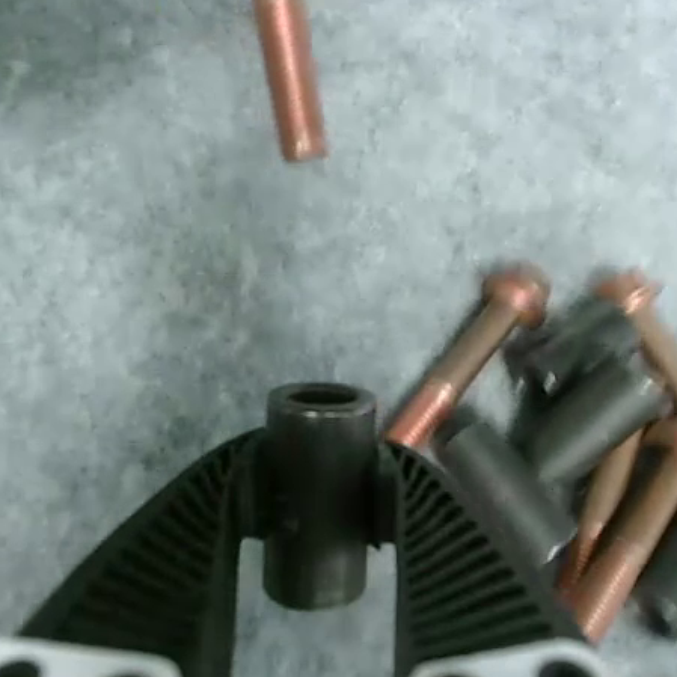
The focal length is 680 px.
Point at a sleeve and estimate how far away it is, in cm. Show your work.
Pixel: (318, 526)
Edge pixels: (305, 383), (330, 607)
Span in pixels = √((330 - 305)² + (607 - 383)²) = 225 px
Actual span ≈ 3.8 cm
Distance = focal length × actual span / span in pixels = 680 × 3.8 / 225 = 11.5 cm
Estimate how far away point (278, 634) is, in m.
0.150
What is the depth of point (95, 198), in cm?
20.1
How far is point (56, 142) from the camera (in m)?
0.209
